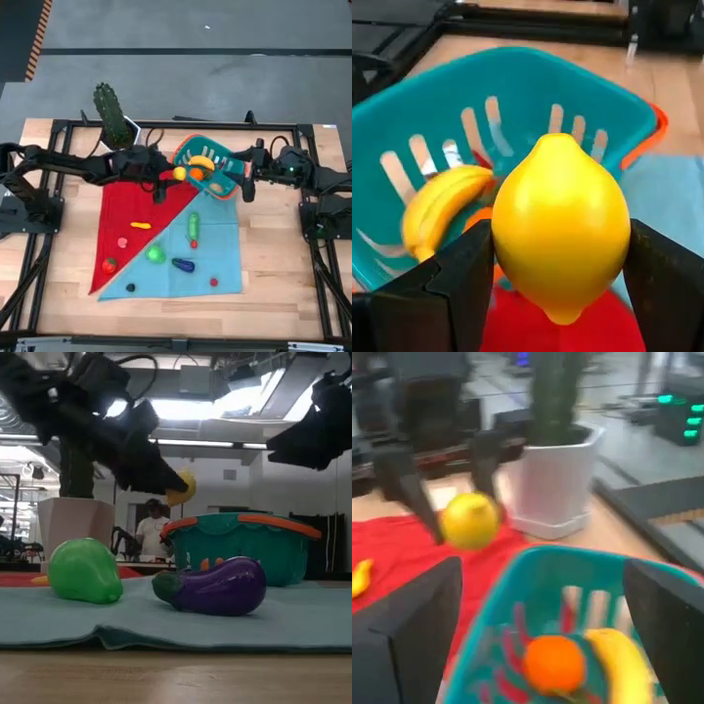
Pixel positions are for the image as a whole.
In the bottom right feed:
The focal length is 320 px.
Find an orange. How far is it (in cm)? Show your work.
Pixel: (554, 664)
Endpoints: (523, 664), (585, 664)
Span in pixels = 585 - 523 = 62 px
Physical span ≈ 5.3 cm
Depth = focal length · physical span / span in pixels = 320 · 5.3 / 62 = 27.4 cm
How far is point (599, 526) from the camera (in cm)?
49.2
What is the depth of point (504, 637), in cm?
27.1
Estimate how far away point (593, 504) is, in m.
0.55
